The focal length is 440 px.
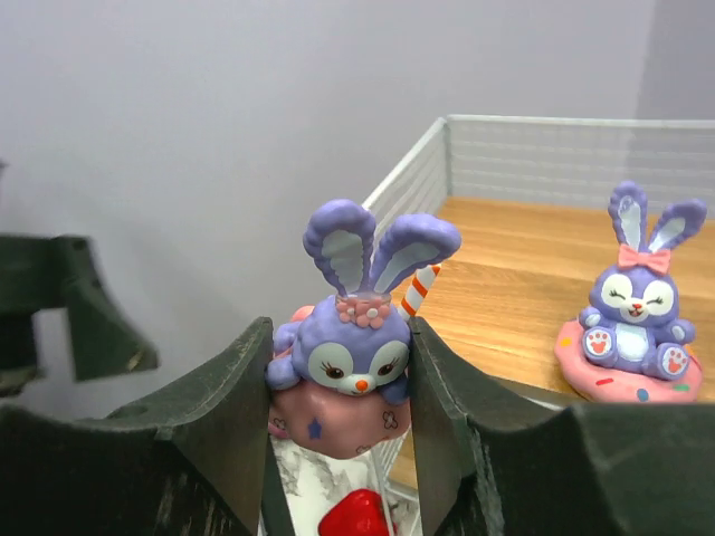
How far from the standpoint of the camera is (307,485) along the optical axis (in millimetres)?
630

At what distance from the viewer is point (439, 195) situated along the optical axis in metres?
0.373

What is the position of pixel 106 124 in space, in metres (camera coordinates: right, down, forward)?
(-0.252, -0.145, 0.431)

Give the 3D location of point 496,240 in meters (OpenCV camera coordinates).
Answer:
(0.101, -0.022, 0.325)

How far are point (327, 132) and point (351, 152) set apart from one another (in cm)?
4.1

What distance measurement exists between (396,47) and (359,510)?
54.8cm

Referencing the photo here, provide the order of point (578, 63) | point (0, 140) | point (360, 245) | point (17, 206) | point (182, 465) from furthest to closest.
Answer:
point (578, 63)
point (17, 206)
point (0, 140)
point (360, 245)
point (182, 465)

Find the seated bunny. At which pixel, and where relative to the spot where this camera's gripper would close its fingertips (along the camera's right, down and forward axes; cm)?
(637, 318), offset (13.3, 0.2, 5.0)

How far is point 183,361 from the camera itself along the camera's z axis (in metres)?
0.607

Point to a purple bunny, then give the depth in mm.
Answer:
(349,352), 119 mm

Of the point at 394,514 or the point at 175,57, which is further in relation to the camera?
the point at 394,514

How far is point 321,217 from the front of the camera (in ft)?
0.309

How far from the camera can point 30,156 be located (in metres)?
0.419

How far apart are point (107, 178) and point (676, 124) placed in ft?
1.659

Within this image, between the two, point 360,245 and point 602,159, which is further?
point 602,159

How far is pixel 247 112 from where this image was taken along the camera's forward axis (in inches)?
18.77

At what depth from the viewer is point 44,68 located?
0.392m

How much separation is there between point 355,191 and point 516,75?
10.52 inches

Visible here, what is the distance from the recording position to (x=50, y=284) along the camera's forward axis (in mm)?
294
